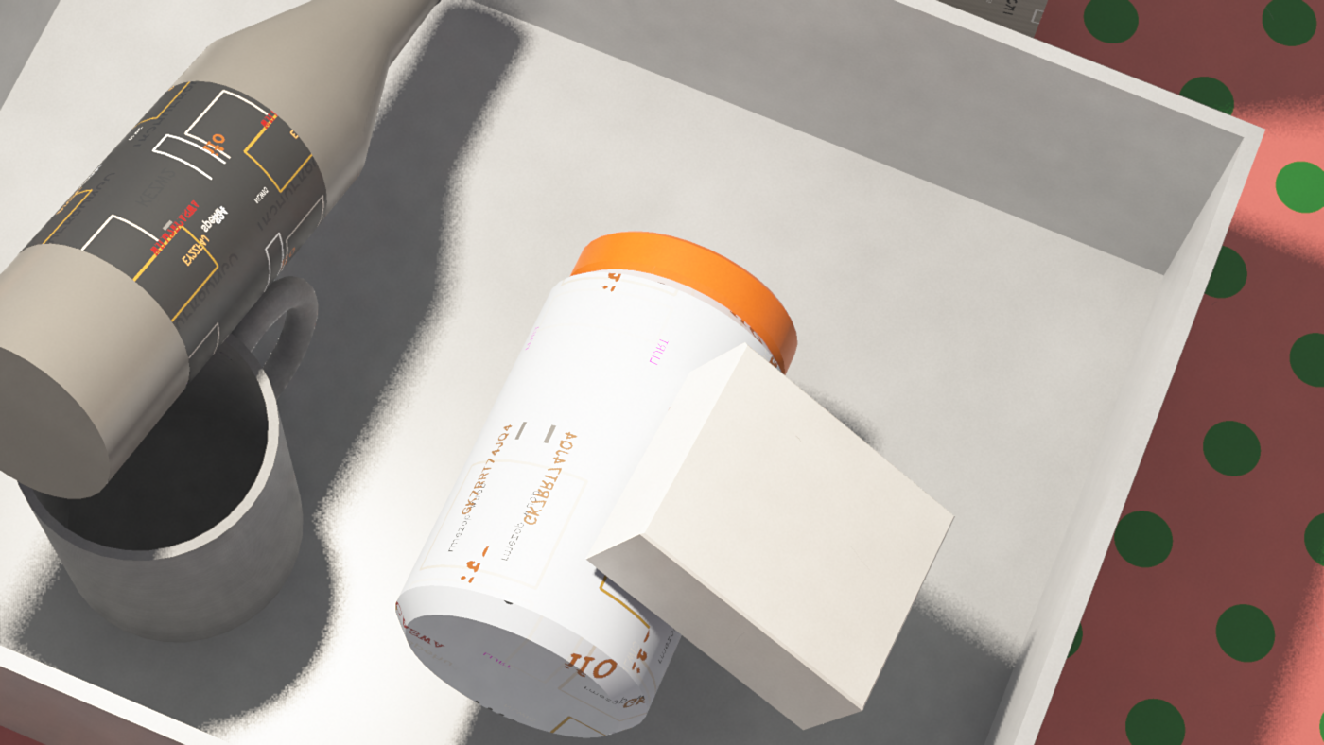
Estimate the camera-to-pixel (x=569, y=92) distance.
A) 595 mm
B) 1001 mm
B
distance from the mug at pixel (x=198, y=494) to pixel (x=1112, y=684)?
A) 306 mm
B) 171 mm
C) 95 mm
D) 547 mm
A
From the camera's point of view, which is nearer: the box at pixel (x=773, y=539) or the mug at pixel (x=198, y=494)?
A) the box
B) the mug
A
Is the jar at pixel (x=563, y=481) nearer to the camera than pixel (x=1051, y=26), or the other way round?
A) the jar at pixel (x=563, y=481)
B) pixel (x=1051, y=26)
A
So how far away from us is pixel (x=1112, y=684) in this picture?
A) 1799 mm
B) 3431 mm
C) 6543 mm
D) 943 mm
D
